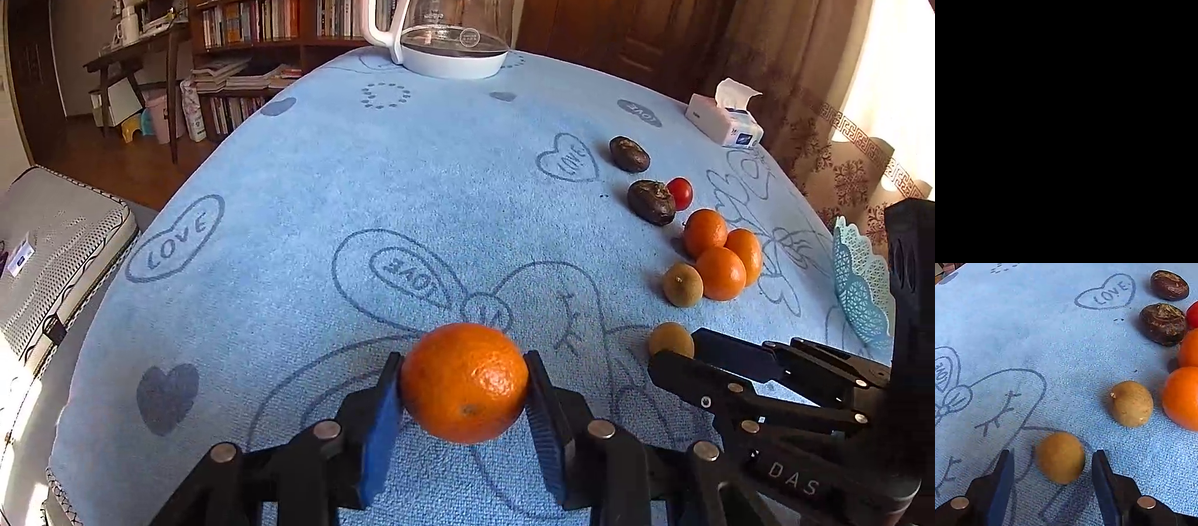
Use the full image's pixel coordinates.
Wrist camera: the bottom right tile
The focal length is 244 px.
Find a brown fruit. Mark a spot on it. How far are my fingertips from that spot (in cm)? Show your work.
Where the fingertips would meet: at (1052, 463), depth ≈ 12.9 cm
Brown fruit: at (1060, 457), depth ≈ 12.2 cm
Ahead = object depth - fingertip depth = 12.2 - 12.9 = -0.7 cm
Right of the fingertips ≈ 0.4 cm
Down from the fingertips ≈ -0.5 cm
Straight-line distance = sqrt(ahead^2 + right^2 + down^2) = sqrt((-0.7)^2 + 0.4^2 + (-0.5)^2) = 0.9 cm
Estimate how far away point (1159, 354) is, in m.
0.17
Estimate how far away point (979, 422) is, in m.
0.17
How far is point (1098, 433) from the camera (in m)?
0.14
